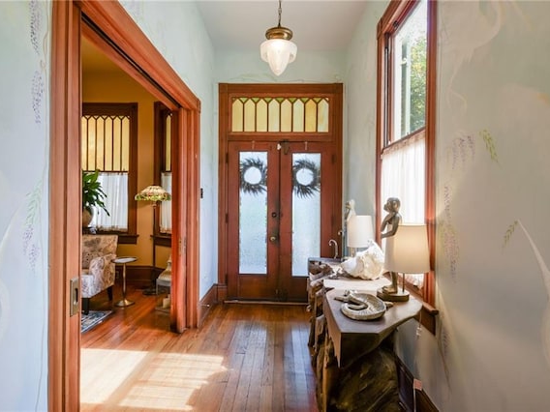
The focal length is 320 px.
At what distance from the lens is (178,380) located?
2410 millimetres

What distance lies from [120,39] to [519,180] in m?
2.09

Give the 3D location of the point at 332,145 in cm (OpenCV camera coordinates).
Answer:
(77, -81, 425)

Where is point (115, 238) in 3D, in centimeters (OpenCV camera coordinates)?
(-222, 45, 441)

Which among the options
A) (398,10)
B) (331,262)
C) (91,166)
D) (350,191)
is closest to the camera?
(398,10)

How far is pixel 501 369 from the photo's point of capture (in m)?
1.23

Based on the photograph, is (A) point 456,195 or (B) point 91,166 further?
(B) point 91,166

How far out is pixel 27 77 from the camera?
107 cm

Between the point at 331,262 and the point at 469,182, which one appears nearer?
the point at 469,182

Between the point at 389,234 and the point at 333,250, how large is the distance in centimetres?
249

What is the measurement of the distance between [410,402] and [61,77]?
2583 millimetres

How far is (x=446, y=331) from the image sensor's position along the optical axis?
163 centimetres

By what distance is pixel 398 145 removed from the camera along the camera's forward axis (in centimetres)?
238

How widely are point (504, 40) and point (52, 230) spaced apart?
187cm

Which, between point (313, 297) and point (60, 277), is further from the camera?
point (313, 297)

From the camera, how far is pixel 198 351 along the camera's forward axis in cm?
288

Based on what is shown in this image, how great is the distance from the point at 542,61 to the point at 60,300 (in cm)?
193

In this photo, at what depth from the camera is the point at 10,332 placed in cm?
102

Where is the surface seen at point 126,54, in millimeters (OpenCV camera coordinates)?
(-953, -971, 2026)

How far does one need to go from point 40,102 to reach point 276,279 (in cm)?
356

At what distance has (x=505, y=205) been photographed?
47.6 inches

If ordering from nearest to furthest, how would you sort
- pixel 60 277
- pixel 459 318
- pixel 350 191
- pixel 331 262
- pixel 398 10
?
pixel 60 277, pixel 459 318, pixel 398 10, pixel 331 262, pixel 350 191

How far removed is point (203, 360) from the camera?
2717 millimetres
